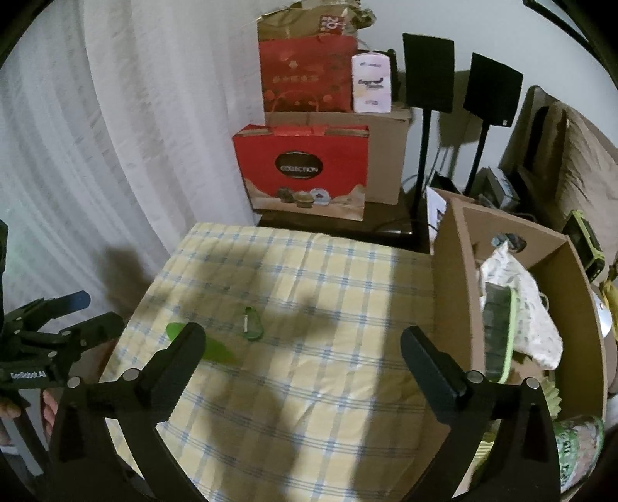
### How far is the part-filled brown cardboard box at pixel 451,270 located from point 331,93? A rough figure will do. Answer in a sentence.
The distance separating the part-filled brown cardboard box at pixel 451,270 and point 331,93 is roughly 49 cm.

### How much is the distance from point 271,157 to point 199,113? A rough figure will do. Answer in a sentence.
In the real scene, point 271,157 and point 199,113 are separated by 22 cm, point to point.

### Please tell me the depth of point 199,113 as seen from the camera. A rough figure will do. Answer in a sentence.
Point 199,113 lies at roughly 34 cm from the camera.

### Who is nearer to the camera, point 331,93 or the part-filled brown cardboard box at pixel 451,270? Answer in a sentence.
Between the part-filled brown cardboard box at pixel 451,270 and point 331,93, the nearer to the camera turns out to be the part-filled brown cardboard box at pixel 451,270.

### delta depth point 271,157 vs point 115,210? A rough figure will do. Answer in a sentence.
Taking point 115,210 as the reference, point 271,157 is farther away by 24 cm.

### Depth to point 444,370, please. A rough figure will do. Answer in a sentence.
Along the camera's viewing axis, point 444,370 is 7 cm out.

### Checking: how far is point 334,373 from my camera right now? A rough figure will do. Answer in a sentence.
In this image, the depth of point 334,373 is roughly 21 cm.

